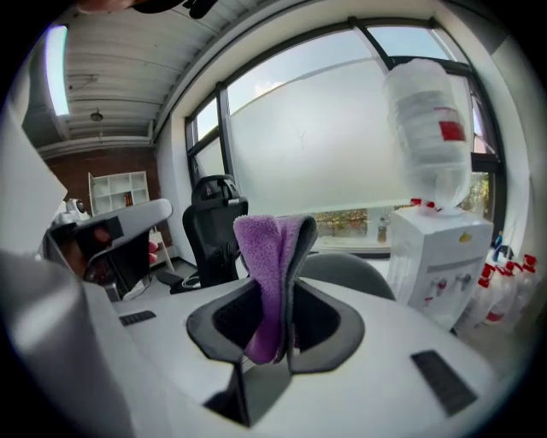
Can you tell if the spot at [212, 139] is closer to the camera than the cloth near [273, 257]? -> No.
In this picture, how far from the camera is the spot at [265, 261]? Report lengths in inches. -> Approximately 3.7 inches.
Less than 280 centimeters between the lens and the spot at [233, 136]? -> Yes.
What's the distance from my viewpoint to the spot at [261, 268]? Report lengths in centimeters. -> I'd estimate 9.5 centimeters.
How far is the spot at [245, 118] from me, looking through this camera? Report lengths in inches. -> The depth is 44.8 inches.
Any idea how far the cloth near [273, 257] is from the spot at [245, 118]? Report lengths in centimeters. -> Close to 151.3 centimeters.
